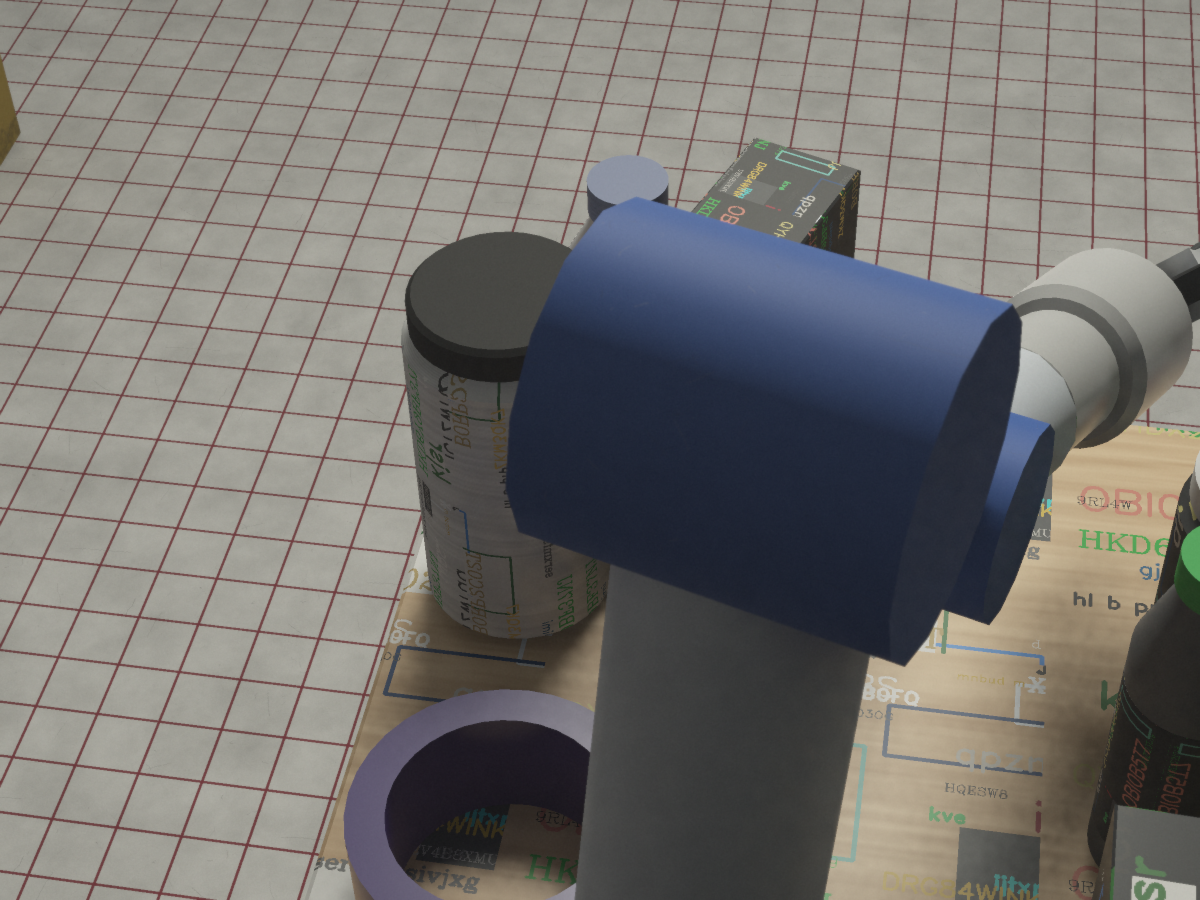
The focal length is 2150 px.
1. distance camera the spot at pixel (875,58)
Close to 2.16 metres.
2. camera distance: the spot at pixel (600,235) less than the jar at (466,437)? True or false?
true
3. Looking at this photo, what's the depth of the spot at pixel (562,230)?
The camera is 1.97 metres from the spot at pixel (562,230).
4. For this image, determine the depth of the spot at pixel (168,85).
The camera is 2.15 metres from the spot at pixel (168,85).
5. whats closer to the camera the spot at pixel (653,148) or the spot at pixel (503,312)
The spot at pixel (503,312) is nearer.
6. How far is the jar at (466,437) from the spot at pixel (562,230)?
~1.24 metres
